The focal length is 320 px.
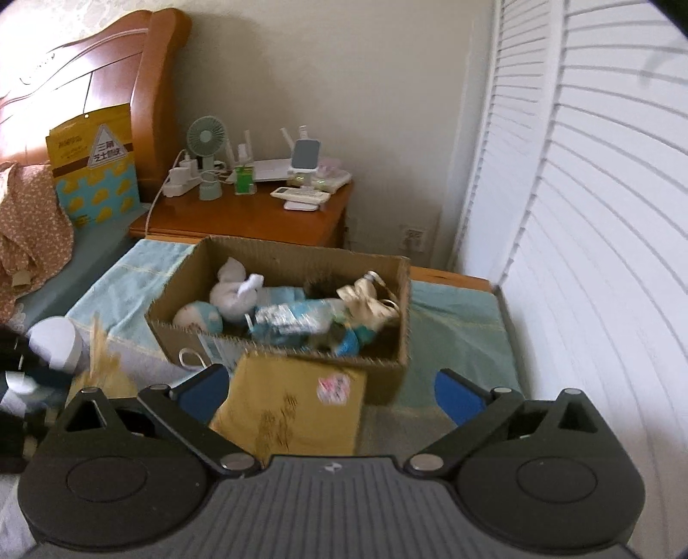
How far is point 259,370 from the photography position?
0.222 metres

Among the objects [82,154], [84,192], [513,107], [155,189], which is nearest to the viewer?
[513,107]

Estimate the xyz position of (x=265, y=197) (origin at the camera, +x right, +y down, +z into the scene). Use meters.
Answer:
(-0.167, -0.241, 0.750)

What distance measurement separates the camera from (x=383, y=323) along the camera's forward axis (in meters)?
0.275

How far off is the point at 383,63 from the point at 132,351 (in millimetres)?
845

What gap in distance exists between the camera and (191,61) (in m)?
0.718

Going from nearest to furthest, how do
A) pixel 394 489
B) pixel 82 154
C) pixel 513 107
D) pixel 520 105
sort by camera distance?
pixel 394 489
pixel 520 105
pixel 513 107
pixel 82 154

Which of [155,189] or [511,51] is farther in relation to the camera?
[155,189]

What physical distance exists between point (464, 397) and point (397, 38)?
0.880 metres

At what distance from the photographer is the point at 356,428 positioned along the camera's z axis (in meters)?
0.191

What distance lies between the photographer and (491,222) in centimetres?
60.0

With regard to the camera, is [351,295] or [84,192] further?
[84,192]

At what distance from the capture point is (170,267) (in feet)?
1.375

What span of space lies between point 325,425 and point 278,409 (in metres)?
0.032

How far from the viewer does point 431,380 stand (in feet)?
0.939

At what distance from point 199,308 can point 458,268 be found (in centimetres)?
74.7

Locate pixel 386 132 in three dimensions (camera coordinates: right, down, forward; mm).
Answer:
(144, -449, 795)

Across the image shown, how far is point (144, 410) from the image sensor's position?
7.3 centimetres

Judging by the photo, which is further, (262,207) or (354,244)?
(354,244)

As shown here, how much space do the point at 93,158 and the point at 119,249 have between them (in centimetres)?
26.9

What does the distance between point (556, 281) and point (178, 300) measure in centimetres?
38.4

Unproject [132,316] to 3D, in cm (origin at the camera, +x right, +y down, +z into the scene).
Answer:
(-24.9, 2.6, 34.0)

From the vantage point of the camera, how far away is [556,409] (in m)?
0.070
